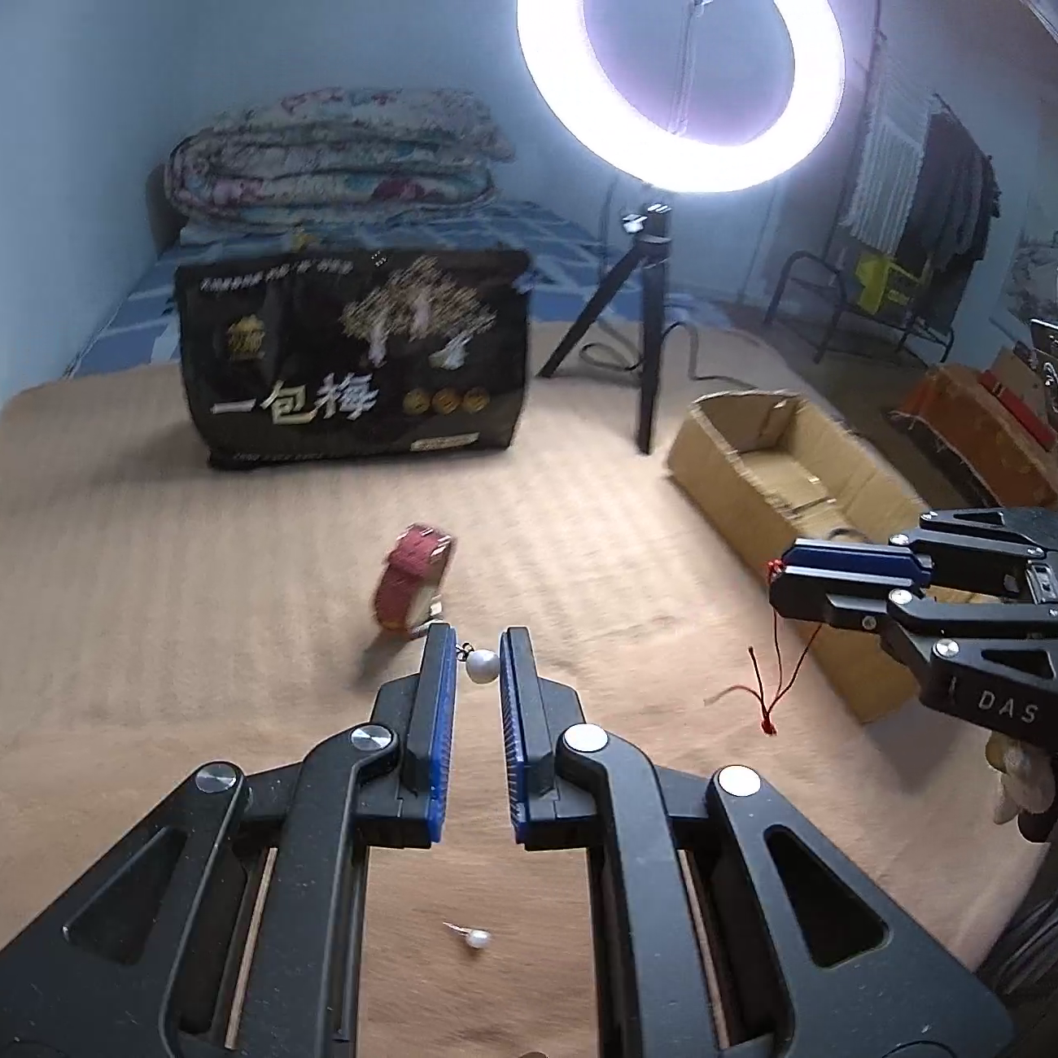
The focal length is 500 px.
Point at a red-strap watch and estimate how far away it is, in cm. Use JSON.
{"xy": [406, 604], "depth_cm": 22.6}
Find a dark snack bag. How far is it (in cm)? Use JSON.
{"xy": [356, 351], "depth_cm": 31.1}
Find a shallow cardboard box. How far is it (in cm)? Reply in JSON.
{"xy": [772, 472], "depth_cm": 39.4}
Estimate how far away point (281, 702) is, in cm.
22.0
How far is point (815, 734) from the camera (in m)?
0.224
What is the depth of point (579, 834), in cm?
6.7
